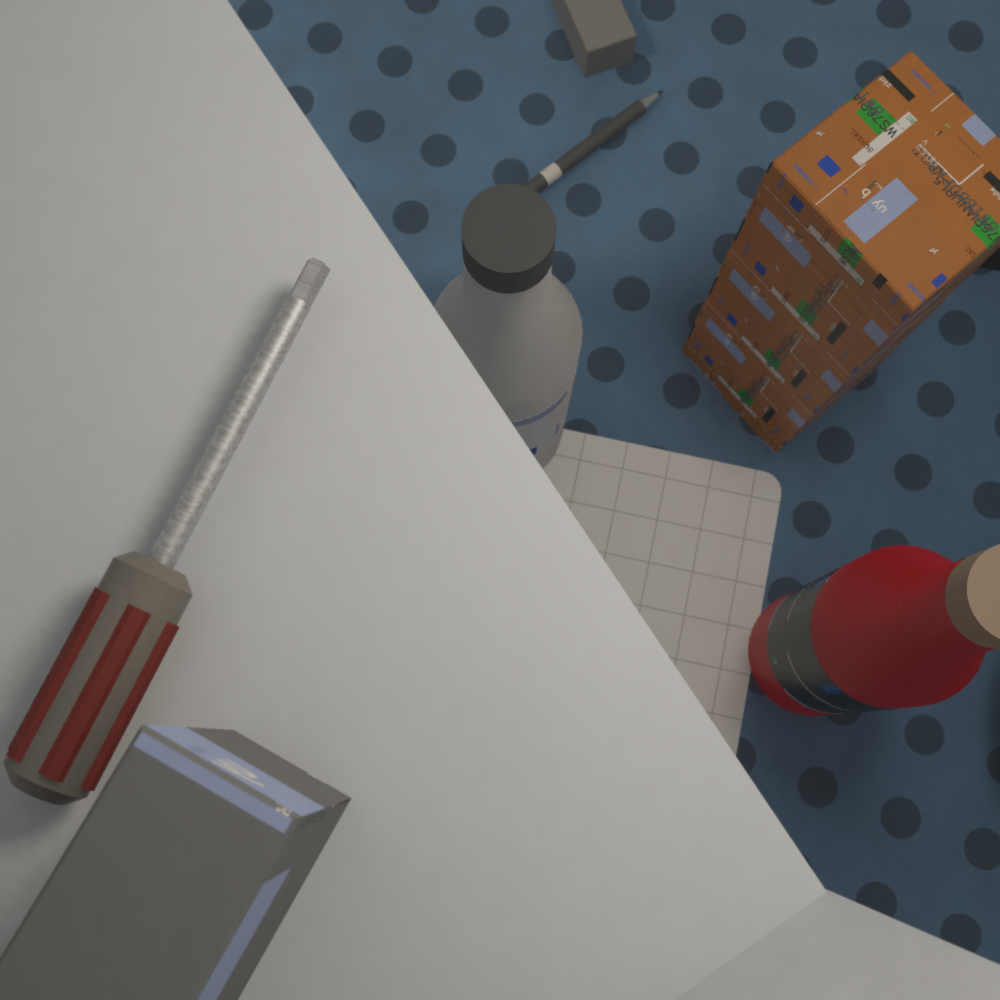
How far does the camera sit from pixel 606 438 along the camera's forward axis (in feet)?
1.934

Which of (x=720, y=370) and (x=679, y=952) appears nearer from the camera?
(x=679, y=952)

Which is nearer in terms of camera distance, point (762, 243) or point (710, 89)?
point (762, 243)

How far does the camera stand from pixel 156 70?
278mm

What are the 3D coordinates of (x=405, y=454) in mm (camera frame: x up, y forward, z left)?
(10, 259, 21)

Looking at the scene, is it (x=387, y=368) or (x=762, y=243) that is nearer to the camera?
(x=387, y=368)

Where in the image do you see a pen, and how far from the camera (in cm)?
[591, 143], 61.5 cm

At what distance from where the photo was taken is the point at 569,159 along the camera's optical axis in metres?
0.613

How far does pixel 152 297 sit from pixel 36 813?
115mm

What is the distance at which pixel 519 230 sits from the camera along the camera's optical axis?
364mm

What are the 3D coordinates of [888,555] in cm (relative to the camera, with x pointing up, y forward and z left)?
(-2.0, 42.7, -14.2)

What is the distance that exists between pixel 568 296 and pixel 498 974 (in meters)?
0.274

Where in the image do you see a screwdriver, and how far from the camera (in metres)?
[137, 607], 0.233 metres

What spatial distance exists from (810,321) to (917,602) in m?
0.131

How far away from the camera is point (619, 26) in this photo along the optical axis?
24.00 inches

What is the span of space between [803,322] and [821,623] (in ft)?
0.394

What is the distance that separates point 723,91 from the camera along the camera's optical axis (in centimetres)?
63.0

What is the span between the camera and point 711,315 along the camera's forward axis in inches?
21.11

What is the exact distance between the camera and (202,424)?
10.24 inches
